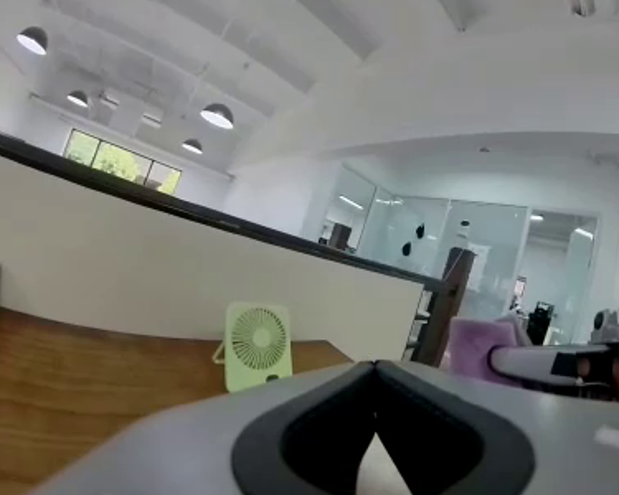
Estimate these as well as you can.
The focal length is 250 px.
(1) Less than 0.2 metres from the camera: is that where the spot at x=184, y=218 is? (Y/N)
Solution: N
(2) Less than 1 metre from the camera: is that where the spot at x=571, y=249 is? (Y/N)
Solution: N
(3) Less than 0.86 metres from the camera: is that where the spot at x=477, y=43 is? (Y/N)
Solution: N
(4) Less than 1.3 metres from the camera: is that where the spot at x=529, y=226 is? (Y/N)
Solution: N
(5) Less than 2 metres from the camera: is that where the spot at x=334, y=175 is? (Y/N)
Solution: N
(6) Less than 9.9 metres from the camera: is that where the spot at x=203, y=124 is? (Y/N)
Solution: Y
